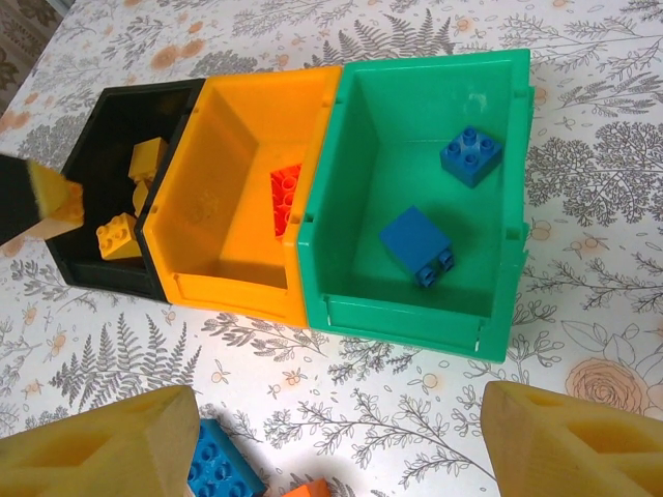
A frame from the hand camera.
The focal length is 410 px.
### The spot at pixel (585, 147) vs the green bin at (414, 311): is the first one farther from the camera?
yes

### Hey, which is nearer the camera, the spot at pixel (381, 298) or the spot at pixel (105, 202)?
the spot at pixel (381, 298)

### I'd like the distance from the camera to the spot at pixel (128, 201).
399 millimetres

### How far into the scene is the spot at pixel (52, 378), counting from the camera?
361 millimetres

